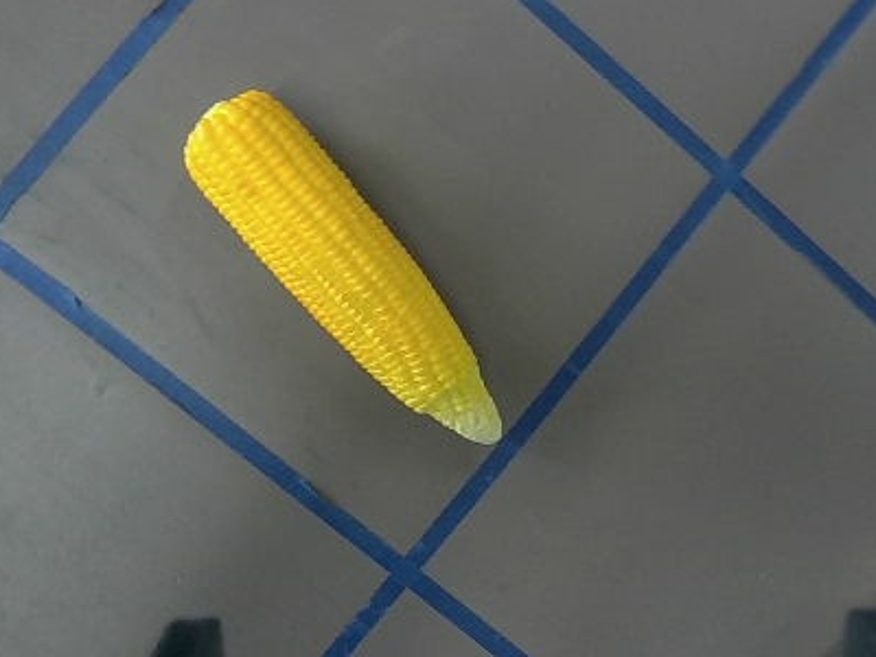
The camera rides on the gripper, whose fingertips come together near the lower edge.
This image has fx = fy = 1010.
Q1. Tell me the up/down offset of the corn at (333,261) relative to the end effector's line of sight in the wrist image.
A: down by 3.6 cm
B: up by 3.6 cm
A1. B

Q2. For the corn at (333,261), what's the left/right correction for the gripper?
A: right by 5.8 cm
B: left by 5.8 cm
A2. B

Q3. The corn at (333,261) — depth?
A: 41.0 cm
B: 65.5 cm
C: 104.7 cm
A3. A

